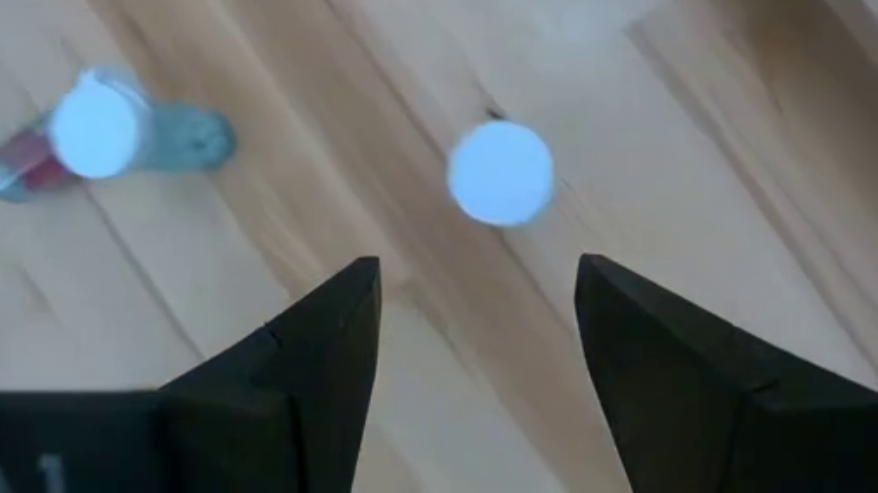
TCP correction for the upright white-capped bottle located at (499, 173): 7 millimetres right, 10 millimetres up
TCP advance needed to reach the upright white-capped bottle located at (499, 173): 34 millimetres
